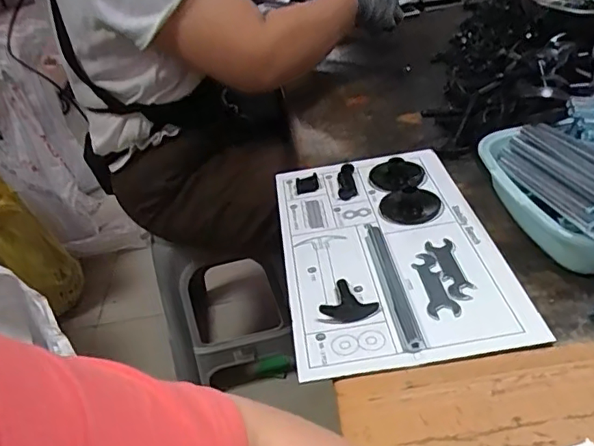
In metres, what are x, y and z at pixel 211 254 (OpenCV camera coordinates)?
(-0.178, 0.066, 1.123)

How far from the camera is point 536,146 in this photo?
602 millimetres

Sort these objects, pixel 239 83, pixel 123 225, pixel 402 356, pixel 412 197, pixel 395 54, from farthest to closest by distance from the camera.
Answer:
pixel 123 225 → pixel 395 54 → pixel 239 83 → pixel 412 197 → pixel 402 356

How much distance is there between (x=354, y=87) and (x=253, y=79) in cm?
18.7

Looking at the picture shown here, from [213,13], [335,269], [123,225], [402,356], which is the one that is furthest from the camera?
[123,225]

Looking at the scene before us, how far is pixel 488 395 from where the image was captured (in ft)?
1.416

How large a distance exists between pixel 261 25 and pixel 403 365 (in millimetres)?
595

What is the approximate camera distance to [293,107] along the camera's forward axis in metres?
0.984

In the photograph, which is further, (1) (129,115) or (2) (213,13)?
(1) (129,115)

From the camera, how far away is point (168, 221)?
1005mm

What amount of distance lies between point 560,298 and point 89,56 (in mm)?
822

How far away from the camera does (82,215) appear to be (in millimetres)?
2443

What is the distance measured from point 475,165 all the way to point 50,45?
228.2 cm

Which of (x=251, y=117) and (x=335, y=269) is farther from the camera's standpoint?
(x=251, y=117)

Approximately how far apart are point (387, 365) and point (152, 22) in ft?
1.973

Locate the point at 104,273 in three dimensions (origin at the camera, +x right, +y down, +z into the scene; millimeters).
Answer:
(-704, 184, 1980)

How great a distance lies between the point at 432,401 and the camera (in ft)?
1.431

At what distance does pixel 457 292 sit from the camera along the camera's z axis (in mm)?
527

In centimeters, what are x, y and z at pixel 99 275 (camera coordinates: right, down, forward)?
(-72.4, 19.2, 198.7)

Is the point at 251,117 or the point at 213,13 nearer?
the point at 213,13

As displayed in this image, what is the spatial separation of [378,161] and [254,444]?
1.779ft

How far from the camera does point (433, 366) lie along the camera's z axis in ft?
1.519

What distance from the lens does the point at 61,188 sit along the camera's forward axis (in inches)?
95.96
